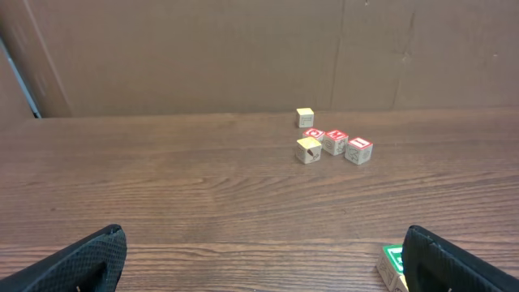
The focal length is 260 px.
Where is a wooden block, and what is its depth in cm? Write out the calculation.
Pixel: (309, 148)
Edges: (308, 137), (308, 162)
Apparent size = 162 - 137 = 25 px
True size ≈ 4.1 cm
Distance = focal length × true size / apparent size = 260 × 4.1 / 25 = 42.6 cm
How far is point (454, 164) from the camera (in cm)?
41.8
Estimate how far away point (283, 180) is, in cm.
39.6
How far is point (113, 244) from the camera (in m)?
0.081
